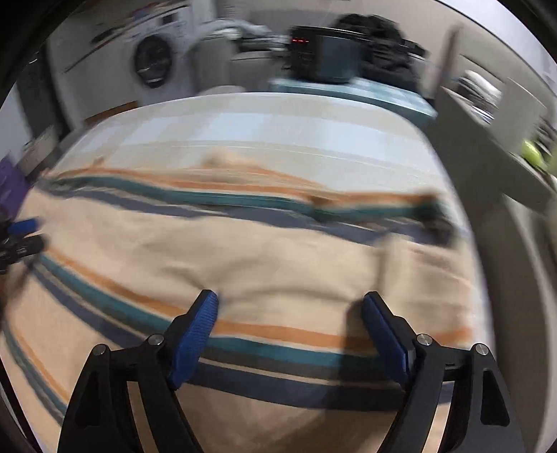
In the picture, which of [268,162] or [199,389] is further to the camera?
[268,162]

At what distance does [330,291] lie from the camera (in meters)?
0.118

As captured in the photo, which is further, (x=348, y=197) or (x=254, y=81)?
(x=254, y=81)

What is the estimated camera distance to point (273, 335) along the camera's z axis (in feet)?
0.340

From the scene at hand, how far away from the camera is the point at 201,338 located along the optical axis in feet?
0.279

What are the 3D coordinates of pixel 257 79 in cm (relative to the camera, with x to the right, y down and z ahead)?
(-15.6, -100.6, 126.4)

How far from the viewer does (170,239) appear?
0.146m

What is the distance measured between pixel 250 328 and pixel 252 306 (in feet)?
0.041

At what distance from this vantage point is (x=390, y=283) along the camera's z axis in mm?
120

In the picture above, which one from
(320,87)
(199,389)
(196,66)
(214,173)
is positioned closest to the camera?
(199,389)

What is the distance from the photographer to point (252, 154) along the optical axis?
0.715 feet

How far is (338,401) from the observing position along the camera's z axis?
8.2 centimetres

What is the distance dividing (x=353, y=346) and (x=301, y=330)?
3.0 centimetres

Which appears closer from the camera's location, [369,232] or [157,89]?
[369,232]

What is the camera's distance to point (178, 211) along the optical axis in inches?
6.55

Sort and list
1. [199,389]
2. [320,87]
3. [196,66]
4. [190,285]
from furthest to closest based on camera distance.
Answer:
[196,66] > [320,87] > [190,285] > [199,389]

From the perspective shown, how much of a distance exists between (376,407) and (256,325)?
0.080 metres

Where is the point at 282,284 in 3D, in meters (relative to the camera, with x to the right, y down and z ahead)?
(0.002, 0.033, 0.121)

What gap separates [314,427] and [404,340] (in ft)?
0.212

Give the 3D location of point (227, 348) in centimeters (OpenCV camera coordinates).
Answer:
(-2.7, 6.3, 10.0)

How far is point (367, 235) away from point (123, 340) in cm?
18.2

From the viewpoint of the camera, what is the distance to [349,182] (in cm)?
20.1

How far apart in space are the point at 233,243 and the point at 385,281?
0.326 feet
